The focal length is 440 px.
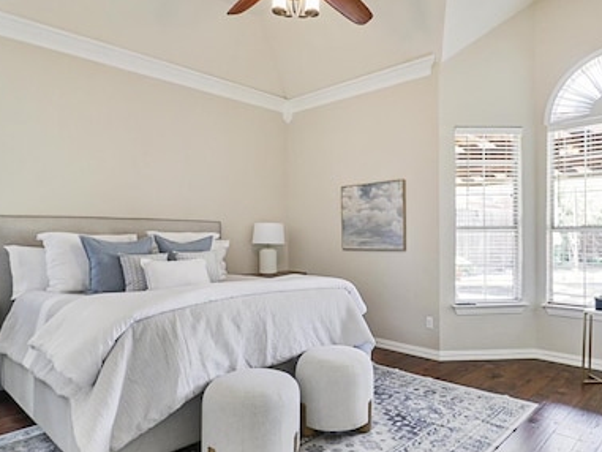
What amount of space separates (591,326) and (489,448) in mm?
1939

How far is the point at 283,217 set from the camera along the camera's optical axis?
570 centimetres

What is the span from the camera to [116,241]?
381 cm

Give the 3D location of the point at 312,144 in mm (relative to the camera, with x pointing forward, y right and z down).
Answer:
(5386, 166, -992)

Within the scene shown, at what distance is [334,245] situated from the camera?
5.10 m

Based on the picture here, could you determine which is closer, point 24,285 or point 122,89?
point 24,285

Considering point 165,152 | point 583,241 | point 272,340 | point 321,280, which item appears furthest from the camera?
point 165,152

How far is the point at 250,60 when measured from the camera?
16.7 ft

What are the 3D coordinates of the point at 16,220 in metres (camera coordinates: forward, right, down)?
(3.76, -2.18, -0.04)

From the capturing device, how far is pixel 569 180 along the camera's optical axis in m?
3.88

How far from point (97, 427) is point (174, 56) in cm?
364

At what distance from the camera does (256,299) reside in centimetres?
275

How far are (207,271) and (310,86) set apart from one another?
260 cm

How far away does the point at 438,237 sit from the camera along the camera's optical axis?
162 inches

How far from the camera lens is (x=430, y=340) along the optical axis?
418 centimetres

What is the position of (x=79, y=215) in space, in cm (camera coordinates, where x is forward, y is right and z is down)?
(412, -189, -9)

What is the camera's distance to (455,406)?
2965 mm

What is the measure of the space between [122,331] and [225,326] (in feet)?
1.76

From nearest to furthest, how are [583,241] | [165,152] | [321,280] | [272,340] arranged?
[272,340], [321,280], [583,241], [165,152]

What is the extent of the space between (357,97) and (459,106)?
1.20 meters

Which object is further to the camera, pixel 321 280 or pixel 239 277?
pixel 239 277

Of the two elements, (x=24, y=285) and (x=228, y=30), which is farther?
(x=228, y=30)

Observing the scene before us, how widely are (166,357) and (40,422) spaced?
3.44ft
